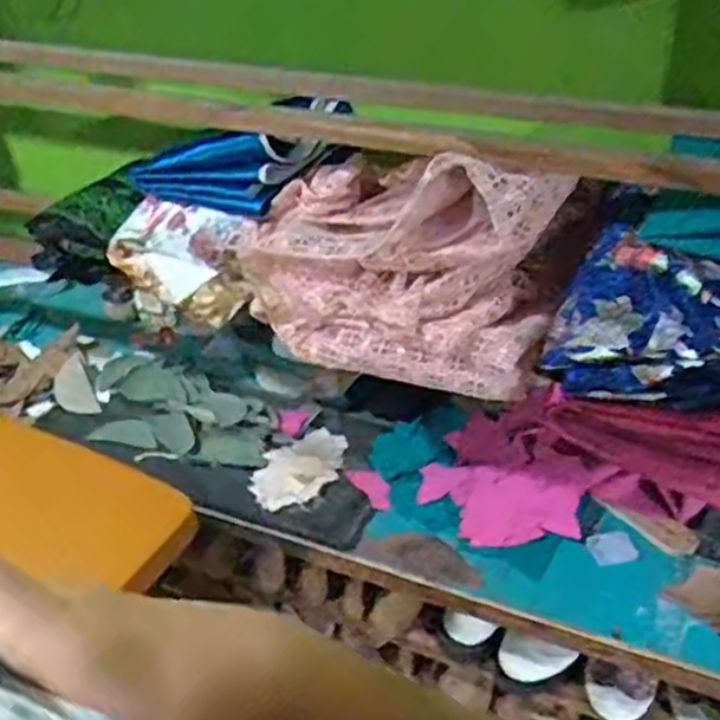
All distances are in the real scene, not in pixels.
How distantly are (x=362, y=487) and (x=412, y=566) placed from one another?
13.7 centimetres

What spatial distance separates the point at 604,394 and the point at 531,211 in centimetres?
19.7

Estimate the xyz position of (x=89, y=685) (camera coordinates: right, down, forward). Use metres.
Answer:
(-0.080, 0.097, 0.244)

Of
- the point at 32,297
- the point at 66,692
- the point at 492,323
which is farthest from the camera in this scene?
the point at 32,297

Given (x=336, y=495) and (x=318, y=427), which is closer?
(x=336, y=495)

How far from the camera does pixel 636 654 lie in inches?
34.86

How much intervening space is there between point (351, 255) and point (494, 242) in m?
0.153

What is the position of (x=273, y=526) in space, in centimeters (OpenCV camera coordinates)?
(-11.0, 21.2, 104.4)

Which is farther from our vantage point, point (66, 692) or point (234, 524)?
point (234, 524)

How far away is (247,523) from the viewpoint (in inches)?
41.45

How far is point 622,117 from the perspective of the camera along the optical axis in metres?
0.829

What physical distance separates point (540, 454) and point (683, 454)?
1.033 ft

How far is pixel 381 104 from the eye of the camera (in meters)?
1.044

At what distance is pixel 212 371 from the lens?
1.302 metres

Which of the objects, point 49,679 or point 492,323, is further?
point 492,323

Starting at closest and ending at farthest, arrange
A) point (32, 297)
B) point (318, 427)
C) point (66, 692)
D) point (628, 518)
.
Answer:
1. point (66, 692)
2. point (628, 518)
3. point (318, 427)
4. point (32, 297)

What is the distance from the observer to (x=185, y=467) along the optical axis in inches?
43.71

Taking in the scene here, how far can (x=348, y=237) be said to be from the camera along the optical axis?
2.851 ft

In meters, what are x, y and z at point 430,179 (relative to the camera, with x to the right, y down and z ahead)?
(0.069, -0.175, 0.794)

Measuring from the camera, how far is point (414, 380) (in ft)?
2.834

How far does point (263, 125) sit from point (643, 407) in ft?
1.745

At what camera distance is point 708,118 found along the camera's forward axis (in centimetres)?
80.2

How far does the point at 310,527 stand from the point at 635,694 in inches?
18.04
